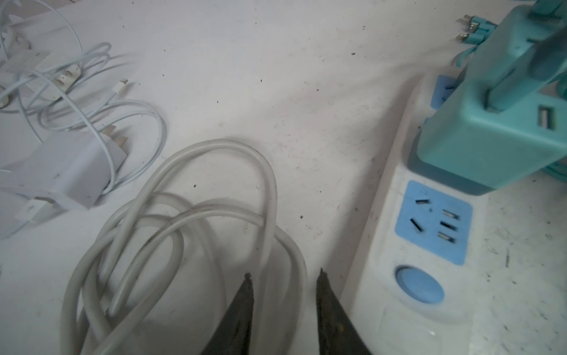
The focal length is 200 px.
<question>Before I do anything, I need to know how wide the round blue button seen at (416, 281) is.</question>
<answer>approximately 0.5 inches</answer>
<question>Who's closer to the camera, the plug seen at (63, 174) or the white power strip seen at (402, 326)?</question>
<answer>the white power strip</answer>
